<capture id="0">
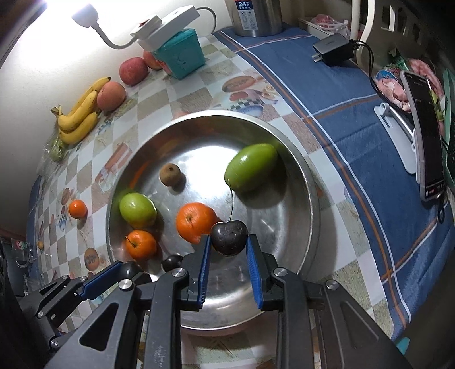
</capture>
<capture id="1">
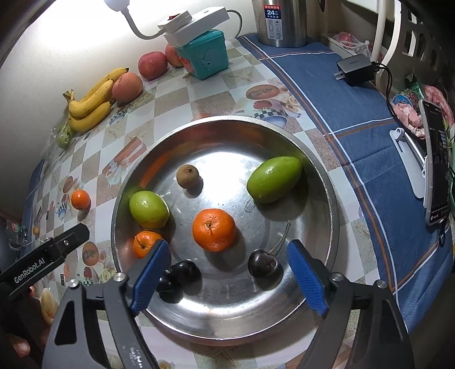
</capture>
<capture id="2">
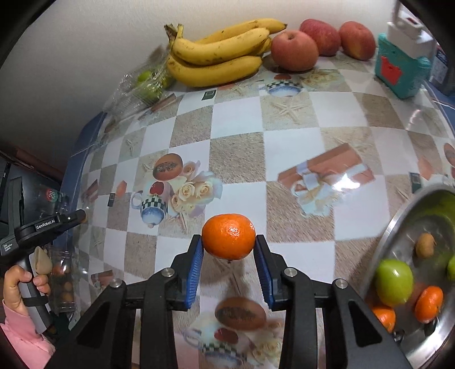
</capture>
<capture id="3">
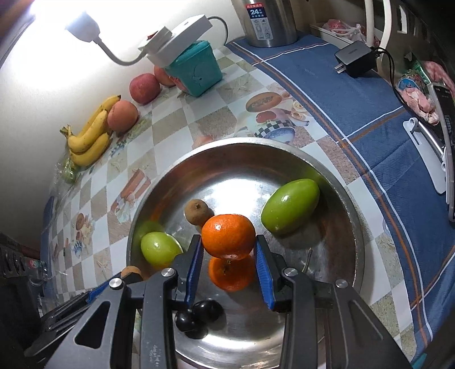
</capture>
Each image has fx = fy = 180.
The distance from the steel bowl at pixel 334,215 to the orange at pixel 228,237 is 9.3 centimetres.
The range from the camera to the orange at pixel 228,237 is 10.5 centimetres.
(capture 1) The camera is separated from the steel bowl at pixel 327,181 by 13.7 centimetres.
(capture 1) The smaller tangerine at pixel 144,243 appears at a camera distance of 16.0 centimetres.
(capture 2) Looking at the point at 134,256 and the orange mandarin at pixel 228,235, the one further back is the point at 134,256.
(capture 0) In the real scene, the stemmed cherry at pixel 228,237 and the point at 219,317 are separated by 8.8 centimetres, point to point.
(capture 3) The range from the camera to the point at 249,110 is 21.9 centimetres.
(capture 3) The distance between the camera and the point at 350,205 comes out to 11.2 centimetres.
